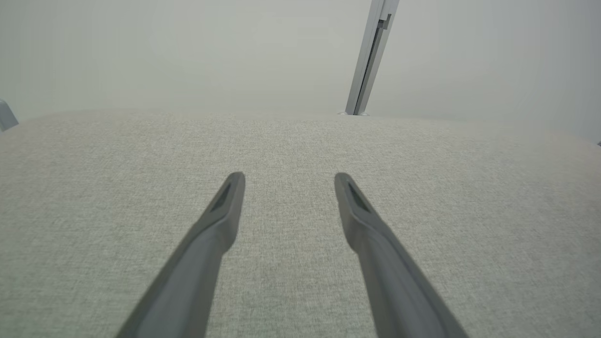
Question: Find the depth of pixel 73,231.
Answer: 169 mm.

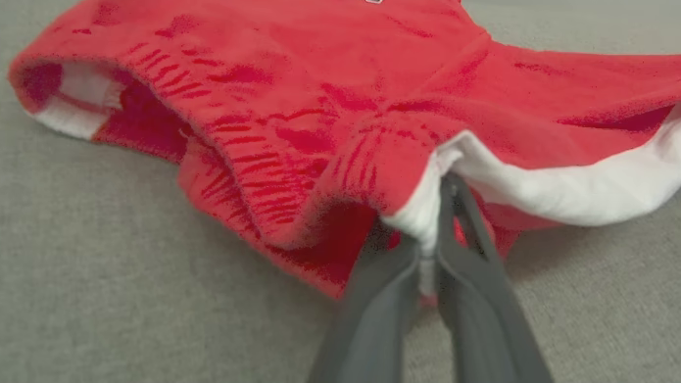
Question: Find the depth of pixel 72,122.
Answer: 196 mm.

